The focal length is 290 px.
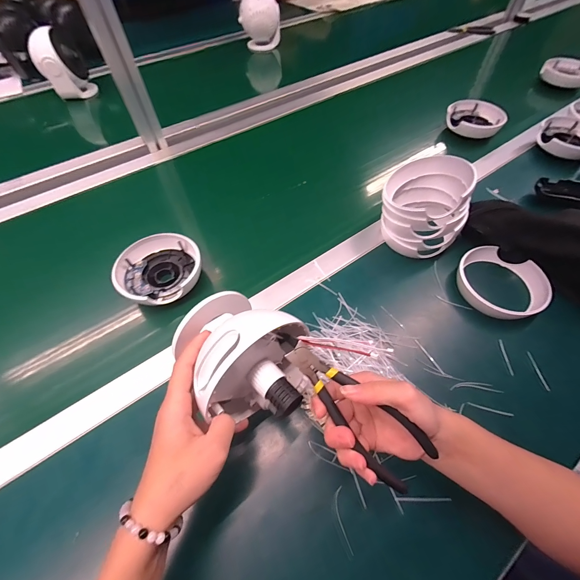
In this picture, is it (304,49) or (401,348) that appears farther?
(304,49)

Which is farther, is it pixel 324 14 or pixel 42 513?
pixel 324 14

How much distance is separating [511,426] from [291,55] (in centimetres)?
171.8

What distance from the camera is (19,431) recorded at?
0.341 m

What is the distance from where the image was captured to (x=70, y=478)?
298mm

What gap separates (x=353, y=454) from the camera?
22.2 cm

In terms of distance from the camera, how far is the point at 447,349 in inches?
14.32

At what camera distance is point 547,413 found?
1.066 feet

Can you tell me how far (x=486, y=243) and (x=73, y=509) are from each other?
2.037ft

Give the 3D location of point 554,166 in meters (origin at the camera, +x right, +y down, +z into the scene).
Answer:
(0.576, -0.266, 0.621)

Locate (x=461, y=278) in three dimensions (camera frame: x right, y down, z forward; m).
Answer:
(0.243, -0.016, 0.402)

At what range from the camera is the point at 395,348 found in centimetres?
37.0

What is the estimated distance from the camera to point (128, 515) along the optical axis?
18.9 cm

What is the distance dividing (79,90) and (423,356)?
104.7cm

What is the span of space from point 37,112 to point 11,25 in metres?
0.226

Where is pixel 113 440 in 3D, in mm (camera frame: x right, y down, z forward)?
(-199, 171, 324)

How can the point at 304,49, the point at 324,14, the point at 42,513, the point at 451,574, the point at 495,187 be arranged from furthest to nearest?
the point at 304,49 > the point at 324,14 > the point at 495,187 > the point at 42,513 > the point at 451,574

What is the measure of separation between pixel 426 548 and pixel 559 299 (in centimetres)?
36.6

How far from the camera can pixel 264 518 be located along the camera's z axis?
281 millimetres

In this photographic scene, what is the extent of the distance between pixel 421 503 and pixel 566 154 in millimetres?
702

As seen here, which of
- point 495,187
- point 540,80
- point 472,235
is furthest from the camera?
point 540,80

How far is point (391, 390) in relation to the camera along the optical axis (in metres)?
0.219

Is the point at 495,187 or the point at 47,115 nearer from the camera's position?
the point at 495,187
